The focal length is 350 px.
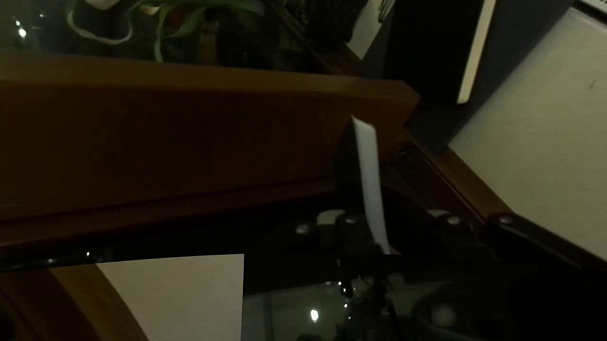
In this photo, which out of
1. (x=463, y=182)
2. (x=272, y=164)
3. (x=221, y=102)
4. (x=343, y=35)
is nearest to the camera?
(x=221, y=102)

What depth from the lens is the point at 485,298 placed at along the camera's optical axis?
79 millimetres

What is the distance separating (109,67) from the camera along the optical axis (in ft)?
0.600

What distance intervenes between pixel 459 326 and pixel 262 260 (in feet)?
0.179

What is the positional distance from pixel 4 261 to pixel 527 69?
386 mm

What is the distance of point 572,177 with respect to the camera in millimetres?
260

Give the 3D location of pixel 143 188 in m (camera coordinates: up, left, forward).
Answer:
(-0.012, 0.110, 0.235)

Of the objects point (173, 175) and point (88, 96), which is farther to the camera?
point (173, 175)

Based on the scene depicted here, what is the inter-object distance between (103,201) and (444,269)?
216 millimetres

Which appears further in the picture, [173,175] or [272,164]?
[272,164]

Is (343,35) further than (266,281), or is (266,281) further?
(343,35)

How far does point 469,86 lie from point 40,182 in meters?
0.318

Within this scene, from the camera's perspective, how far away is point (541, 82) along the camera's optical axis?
0.887 feet

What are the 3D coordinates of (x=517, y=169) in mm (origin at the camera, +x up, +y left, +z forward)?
(1, -177, 292)

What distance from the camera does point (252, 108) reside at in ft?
0.745

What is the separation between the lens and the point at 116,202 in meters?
0.234

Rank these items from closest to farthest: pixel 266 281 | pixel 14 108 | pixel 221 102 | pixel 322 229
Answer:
1. pixel 266 281
2. pixel 322 229
3. pixel 14 108
4. pixel 221 102

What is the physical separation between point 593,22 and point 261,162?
0.254m

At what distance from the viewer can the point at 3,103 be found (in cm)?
15.9

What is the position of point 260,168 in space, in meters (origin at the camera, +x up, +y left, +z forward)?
(0.002, 0.036, 0.276)

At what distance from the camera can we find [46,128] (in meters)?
0.176

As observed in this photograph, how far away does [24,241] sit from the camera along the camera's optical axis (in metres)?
0.205

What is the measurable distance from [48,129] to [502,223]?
0.211m
